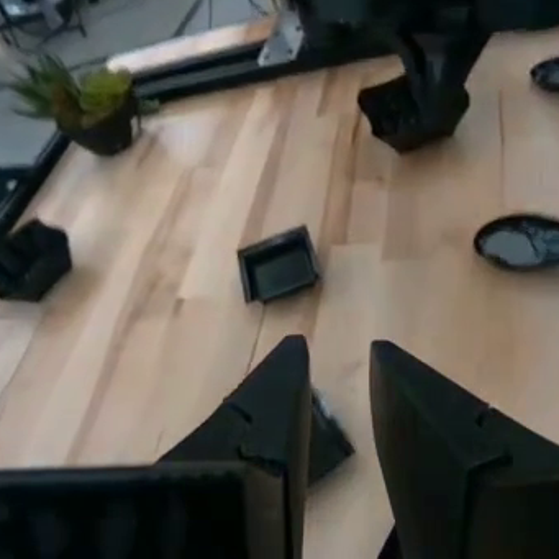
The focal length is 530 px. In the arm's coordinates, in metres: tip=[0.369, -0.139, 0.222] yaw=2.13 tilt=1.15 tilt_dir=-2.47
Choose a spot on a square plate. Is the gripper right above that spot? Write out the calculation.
Square plate: pixel (323, 436)
Going straight down, the gripper lands: below the picture
Gap right in the picture ≈ -0.045 m
Gap up in the picture ≈ 0.090 m
Picture right, in the arm's axes = (cos(yaw), sin(yaw)) = (cos(2.13), sin(2.13)) = (-0.531, 0.848)
Picture up, in the arm's axes = (-sin(yaw), cos(yaw)) = (-0.848, -0.531)
Move = gap right * picture right + gap up * picture up = -0.045 * (-0.531, 0.848) + 0.090 * (-0.848, -0.531) = (-0.052, -0.086) m
New position = tip + move = (0.369, -0.139) + (-0.052, -0.086) = (0.317, -0.225) m
Length of the move = sqrt((-0.052)^2 + (-0.086)^2) = 0.100 m
Lined up (within 0.02 m)? 0.100 >= 0.02, so no
